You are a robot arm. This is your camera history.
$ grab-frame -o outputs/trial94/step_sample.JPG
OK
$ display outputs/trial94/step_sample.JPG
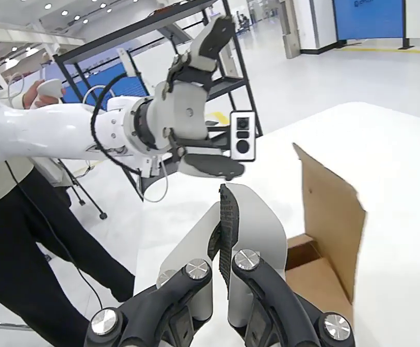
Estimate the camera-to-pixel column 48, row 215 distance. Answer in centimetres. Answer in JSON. {"estimate_cm": 83.2}
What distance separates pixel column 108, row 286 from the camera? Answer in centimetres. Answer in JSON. {"estimate_cm": 104.0}
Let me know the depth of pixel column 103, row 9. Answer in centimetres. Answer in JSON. {"estimate_cm": 539.0}
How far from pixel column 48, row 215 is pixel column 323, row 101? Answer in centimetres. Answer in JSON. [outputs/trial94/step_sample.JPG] {"estimate_cm": 227.7}
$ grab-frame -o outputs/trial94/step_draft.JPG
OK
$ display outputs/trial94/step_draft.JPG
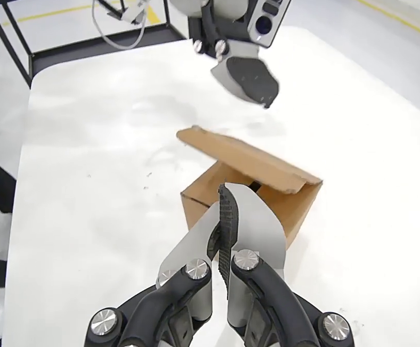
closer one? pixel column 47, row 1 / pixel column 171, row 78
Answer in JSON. {"estimate": "pixel column 171, row 78"}
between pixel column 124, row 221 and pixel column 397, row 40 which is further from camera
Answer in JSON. {"estimate": "pixel column 397, row 40"}
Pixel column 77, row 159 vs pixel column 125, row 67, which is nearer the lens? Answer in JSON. {"estimate": "pixel column 77, row 159"}
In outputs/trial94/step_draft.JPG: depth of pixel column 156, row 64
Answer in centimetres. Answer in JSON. {"estimate_cm": 49.5}
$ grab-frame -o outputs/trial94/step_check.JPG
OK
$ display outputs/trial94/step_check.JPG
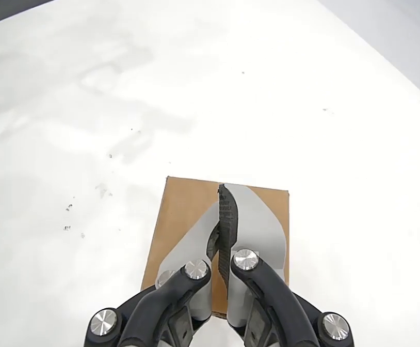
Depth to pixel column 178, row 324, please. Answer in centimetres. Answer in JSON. {"estimate_cm": 7.7}
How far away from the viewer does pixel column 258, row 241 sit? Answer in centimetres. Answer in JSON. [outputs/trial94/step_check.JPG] {"estimate_cm": 9.9}
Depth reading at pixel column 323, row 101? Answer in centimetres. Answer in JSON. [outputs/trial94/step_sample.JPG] {"estimate_cm": 228.8}
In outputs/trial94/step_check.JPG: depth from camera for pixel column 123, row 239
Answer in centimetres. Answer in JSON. {"estimate_cm": 23.2}
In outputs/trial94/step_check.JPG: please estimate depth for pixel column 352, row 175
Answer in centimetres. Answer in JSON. {"estimate_cm": 25.0}
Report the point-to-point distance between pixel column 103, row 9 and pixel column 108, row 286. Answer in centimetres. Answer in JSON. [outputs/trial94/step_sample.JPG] {"estimate_cm": 602.1}
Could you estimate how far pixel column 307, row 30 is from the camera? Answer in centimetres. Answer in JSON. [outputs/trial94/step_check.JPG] {"estimate_cm": 35.3}
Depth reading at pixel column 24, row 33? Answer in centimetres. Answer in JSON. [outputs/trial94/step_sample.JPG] {"estimate_cm": 520.5}
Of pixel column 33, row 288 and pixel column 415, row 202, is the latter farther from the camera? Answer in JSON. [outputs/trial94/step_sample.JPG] {"estimate": false}
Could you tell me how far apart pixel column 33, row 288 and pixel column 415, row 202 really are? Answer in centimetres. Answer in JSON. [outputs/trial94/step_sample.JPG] {"estimate_cm": 94.1}
